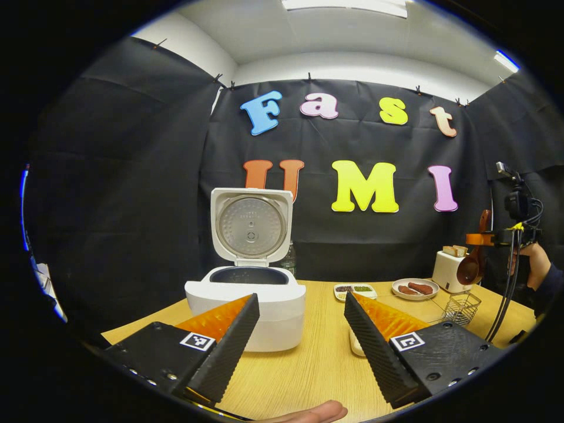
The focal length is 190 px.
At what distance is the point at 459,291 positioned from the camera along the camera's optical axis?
39.0 centimetres

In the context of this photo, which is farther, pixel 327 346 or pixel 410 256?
pixel 410 256

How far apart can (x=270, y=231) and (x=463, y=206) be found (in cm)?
101.5

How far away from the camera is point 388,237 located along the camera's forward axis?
0.793 metres

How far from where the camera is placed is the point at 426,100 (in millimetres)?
734

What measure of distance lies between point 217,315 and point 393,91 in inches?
53.96

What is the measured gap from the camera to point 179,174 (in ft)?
2.753

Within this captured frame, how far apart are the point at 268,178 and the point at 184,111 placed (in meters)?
0.666

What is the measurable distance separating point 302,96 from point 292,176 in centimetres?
59.6

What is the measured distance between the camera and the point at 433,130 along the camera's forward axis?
71.8 cm

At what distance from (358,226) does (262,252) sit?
0.510m

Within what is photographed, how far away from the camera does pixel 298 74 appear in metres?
0.957

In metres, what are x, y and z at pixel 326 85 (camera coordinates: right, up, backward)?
(0.236, 0.900, -0.898)

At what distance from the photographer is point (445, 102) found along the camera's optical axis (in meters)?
0.689

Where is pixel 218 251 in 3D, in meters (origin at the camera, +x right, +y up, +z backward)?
(-0.193, -0.133, -0.524)

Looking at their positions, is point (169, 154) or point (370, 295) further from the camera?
point (169, 154)

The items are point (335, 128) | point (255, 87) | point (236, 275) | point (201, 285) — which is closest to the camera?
point (201, 285)

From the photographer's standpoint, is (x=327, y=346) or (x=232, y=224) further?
(x=232, y=224)

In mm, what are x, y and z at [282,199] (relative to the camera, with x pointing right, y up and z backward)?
(2, 37, -512)

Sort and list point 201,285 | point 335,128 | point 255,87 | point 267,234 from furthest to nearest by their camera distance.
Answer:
point 255,87, point 335,128, point 267,234, point 201,285

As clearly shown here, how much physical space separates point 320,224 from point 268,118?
29.14 inches

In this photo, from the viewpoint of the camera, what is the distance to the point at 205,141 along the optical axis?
99.7cm

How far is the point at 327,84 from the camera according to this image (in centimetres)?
89.5
